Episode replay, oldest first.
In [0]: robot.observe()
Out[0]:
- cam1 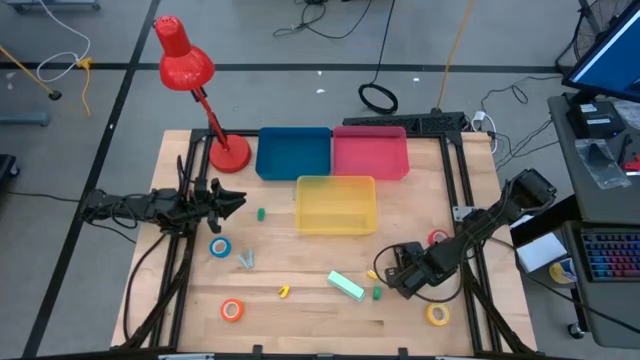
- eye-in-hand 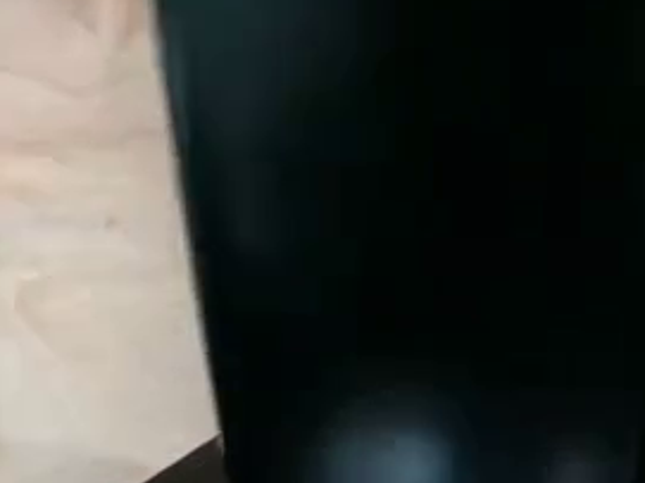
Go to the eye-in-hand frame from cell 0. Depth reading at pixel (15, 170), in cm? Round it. Approx. 11 centimetres.
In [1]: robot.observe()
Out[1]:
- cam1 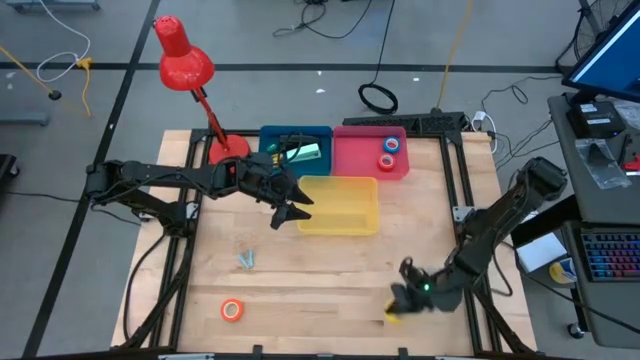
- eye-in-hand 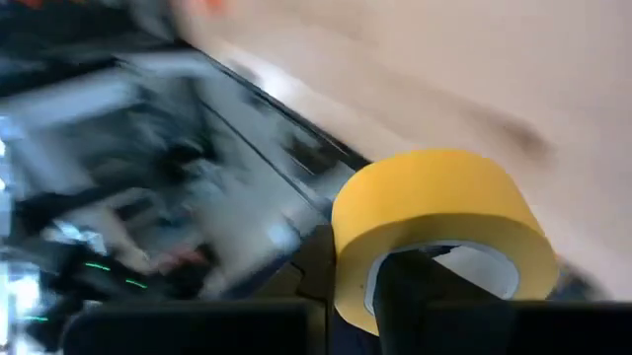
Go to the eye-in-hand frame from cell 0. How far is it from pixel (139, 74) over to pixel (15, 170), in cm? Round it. Approx. 2 centimetres.
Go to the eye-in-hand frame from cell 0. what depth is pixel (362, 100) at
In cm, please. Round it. Approx. 5 centimetres.
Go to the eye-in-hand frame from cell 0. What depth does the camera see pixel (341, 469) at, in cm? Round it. Approx. 6 centimetres.
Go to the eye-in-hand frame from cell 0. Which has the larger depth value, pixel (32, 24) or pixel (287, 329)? Pixel (32, 24).
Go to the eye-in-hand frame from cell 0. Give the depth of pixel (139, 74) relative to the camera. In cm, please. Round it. Approx. 10 centimetres.
